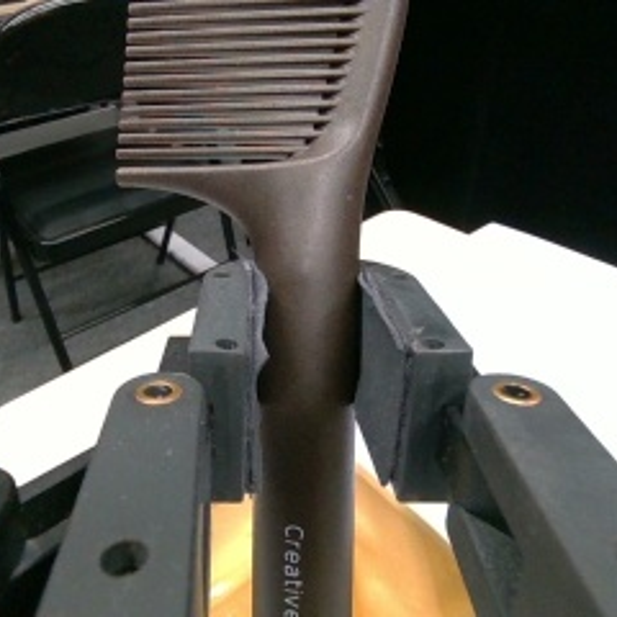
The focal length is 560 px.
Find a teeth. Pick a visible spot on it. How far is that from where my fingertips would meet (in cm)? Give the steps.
Where the fingertips would meet: at (317, 318), depth ≈ 11.2 cm
Teeth: at (237, 62), depth ≈ 9.9 cm
Forward = object depth − fingertip depth = 9.9 − 11.2 = -1.3 cm
Right of the fingertips ≈ -1.5 cm
Down from the fingertips ≈ -4.6 cm
Straight-line distance = √(forward² + right² + down²) = √((-1.3)² + (-1.5)² + (-4.6)²) = 5.0 cm
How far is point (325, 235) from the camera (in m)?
0.10
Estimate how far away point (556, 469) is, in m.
0.06
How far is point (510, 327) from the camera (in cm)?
36.5
